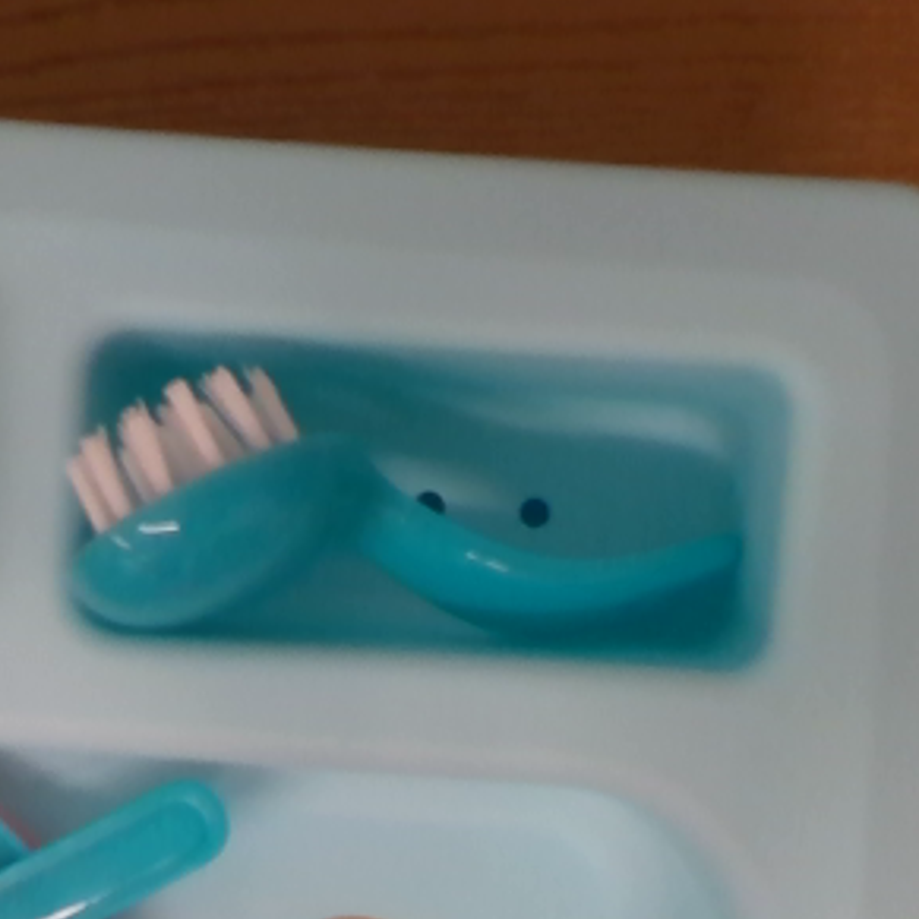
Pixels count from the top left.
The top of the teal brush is 11.8 cm above the table.
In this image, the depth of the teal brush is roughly 23.4 cm.
